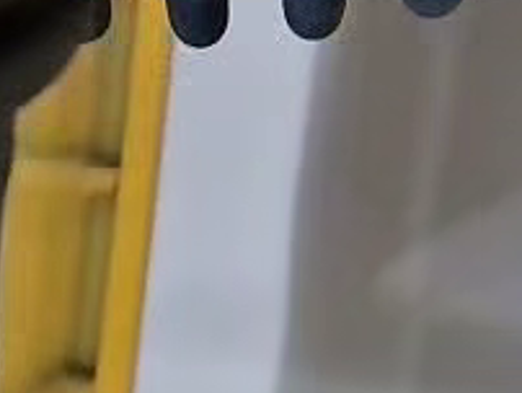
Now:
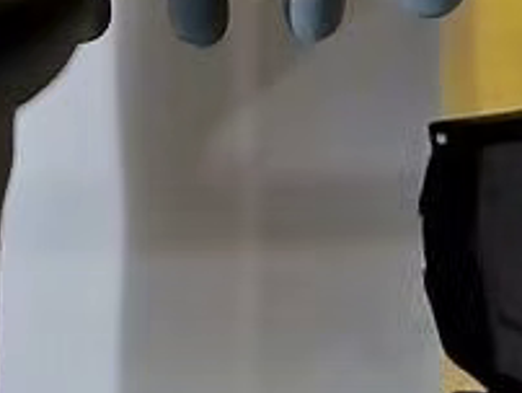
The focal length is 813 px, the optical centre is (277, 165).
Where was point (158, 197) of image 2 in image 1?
[322, 322]
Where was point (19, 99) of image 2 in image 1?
on the gripper
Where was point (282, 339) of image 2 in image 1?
out of view
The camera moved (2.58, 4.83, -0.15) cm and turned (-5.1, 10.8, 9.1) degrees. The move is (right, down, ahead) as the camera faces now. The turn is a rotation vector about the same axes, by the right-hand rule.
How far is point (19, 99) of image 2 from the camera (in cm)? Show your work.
Same point in image 1: it moves with the camera, so can't triangulate
Estimated depth: about 6.5 cm
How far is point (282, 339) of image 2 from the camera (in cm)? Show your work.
Same point in image 1: out of view, so can't triangulate
Estimated depth: about 75.0 cm
